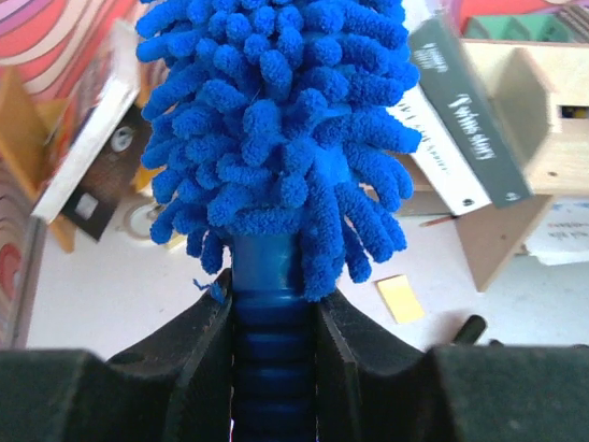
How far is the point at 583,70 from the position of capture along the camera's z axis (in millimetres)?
560

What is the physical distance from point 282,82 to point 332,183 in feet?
0.10

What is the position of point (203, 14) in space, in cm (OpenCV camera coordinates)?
(-2.6, -6.0, 12.1)

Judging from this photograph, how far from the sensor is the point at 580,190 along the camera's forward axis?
1.776 ft

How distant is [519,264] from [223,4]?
79.2 centimetres

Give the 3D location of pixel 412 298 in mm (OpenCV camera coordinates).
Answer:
(193, 128, 702)

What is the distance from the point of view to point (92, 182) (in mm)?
573

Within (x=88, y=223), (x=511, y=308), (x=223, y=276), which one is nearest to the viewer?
(x=223, y=276)

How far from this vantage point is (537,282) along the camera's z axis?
0.75 meters

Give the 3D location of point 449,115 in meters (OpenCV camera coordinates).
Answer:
(0.141, -0.096, 0.390)

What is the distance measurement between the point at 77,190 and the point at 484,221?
635 millimetres

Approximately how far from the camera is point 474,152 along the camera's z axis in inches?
16.85

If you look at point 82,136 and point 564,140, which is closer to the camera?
point 82,136

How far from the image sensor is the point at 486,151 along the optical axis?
43.0 centimetres

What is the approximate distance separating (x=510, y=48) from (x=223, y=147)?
54.2 centimetres

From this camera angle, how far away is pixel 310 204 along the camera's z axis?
4.36 inches

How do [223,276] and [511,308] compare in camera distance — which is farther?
[511,308]

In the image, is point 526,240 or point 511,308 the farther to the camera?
point 511,308

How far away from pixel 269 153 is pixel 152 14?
0.07m

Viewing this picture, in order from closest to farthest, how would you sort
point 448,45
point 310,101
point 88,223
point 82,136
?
point 310,101
point 448,45
point 82,136
point 88,223

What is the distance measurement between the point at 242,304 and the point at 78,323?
622mm

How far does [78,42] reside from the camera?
2.181ft

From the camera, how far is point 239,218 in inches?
4.42
